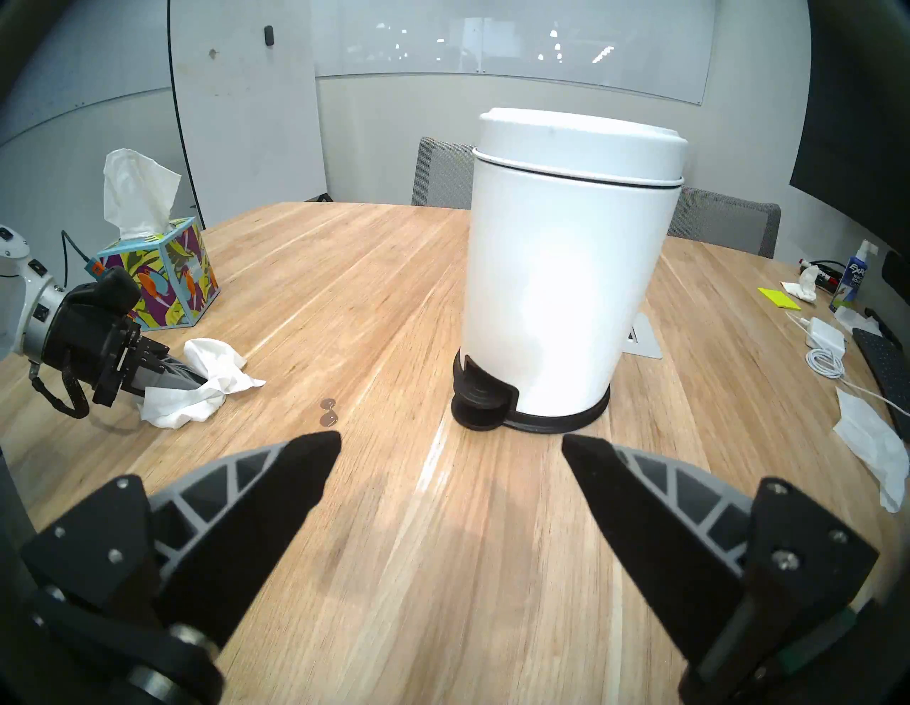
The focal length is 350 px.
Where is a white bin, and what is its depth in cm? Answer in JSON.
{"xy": [573, 202], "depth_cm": 21.6}
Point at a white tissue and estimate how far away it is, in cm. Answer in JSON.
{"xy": [140, 189], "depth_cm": 38.1}
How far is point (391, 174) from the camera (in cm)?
274.4
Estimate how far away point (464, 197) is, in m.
1.053
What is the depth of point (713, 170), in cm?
203.3
